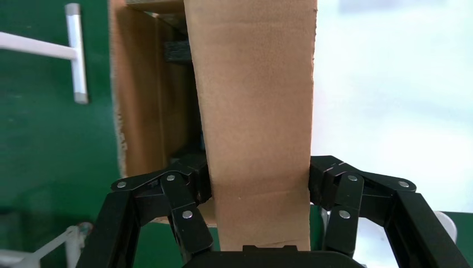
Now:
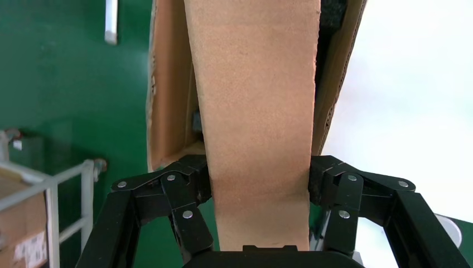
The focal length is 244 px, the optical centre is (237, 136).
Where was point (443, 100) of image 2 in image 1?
[398, 105]
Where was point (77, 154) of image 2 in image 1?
[60, 223]
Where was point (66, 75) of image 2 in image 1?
[39, 142]
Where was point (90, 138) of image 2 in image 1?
[71, 202]
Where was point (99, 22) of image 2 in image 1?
[68, 84]
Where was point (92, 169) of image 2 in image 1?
[77, 235]
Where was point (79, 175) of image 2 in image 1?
[63, 244]
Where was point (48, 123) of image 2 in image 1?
[23, 195]
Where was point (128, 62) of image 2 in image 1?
[101, 118]
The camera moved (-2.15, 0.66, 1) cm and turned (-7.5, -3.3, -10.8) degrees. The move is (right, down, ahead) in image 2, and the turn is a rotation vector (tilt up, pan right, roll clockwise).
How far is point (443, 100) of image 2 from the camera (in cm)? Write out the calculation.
Match in image 1: (398, 105)
Lens distortion: small
With the camera's turn undone = (398, 105) rotated by (7.5, 3.3, 10.8) degrees = (428, 104)
Parallax in x = 428 - 443 = -15 px
Pixels from centre = 428 - 237 = 191 px
Depth = (focal length * move right - pixels from centre * move ahead) / parallax = (244 * (-2.15) - 191 * 1) / (-15) = (-524.6 - 191) / (-15) = -715.6 / (-15) = 47.7 cm
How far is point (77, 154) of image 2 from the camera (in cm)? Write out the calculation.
Match in image 1: (60, 223)
Lens distortion: small
With the camera's turn undone = (60, 223) rotated by (7.5, 3.3, 10.8) degrees = (76, 155)
Parallax in x = 76 - 77 = -1 px, too small to triangulate
Depth ~ 166.2 cm
